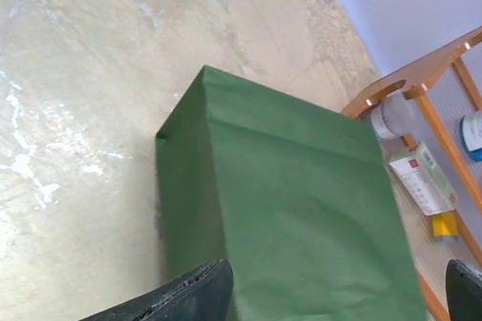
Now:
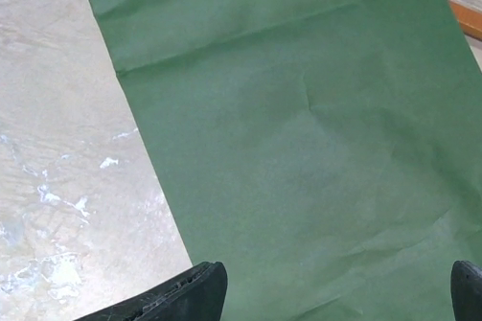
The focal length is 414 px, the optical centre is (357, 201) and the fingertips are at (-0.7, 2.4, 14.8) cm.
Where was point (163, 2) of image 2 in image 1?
[248, 97]
